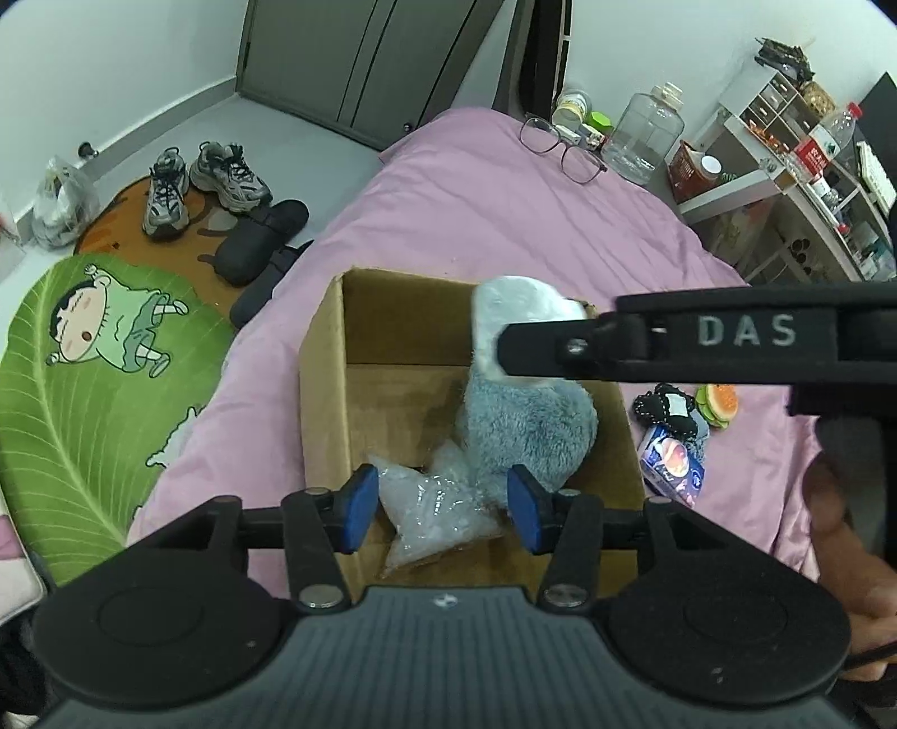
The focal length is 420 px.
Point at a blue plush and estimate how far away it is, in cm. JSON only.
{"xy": [543, 429], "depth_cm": 21.3}
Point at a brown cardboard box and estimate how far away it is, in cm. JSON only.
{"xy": [384, 358], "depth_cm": 26.1}
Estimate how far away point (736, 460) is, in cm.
36.6
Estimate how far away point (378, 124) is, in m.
1.122
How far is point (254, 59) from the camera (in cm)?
100.1
